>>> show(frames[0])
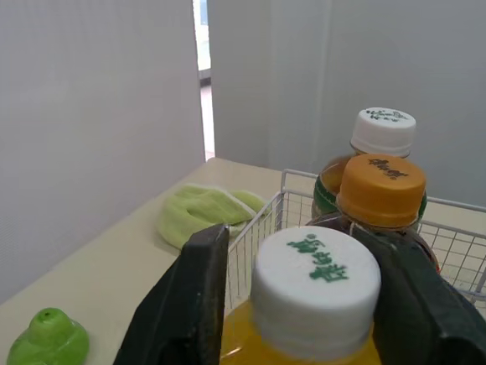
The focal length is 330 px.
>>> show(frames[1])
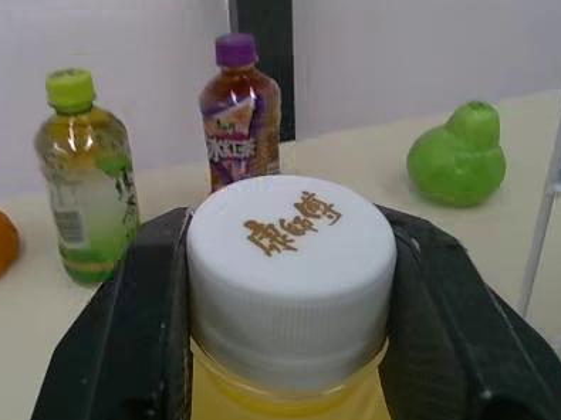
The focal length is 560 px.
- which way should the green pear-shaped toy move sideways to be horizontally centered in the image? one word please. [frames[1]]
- Left.
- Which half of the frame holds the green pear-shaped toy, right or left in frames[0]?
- Left.
